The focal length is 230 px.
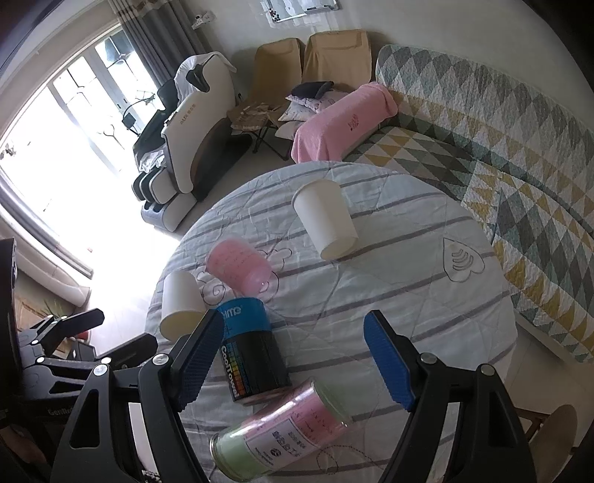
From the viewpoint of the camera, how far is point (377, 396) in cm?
19.4

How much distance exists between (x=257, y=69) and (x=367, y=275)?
6.547 ft

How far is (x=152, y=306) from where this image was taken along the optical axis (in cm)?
34.8

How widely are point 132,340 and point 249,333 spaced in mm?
120

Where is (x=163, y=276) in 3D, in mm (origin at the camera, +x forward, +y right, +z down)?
(379, -241, 42)

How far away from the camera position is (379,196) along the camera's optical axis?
327 mm

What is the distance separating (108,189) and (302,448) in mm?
2794

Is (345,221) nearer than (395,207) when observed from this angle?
Yes

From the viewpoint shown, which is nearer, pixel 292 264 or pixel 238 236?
pixel 292 264

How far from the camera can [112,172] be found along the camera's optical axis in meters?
1.765

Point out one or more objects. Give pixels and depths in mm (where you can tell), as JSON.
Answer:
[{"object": "pink towel", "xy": [342, 123], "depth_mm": 789}, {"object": "blue-and-black CoolTowel can", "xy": [253, 357], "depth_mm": 203}, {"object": "pink-and-green jar", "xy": [275, 431], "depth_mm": 152}, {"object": "quilted sofa", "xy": [520, 186]}, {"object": "pink translucent cup", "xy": [240, 268], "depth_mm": 269}]

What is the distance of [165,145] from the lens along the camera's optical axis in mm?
1227

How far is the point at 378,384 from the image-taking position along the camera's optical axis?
7.93 inches

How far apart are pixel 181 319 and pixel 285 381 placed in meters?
0.146

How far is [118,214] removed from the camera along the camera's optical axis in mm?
2035

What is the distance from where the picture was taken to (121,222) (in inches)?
78.77

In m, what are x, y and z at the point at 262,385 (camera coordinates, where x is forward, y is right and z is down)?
(0.185, -0.028, 0.121)

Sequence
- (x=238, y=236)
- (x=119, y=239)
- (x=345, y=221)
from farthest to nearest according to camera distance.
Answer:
(x=119, y=239), (x=238, y=236), (x=345, y=221)
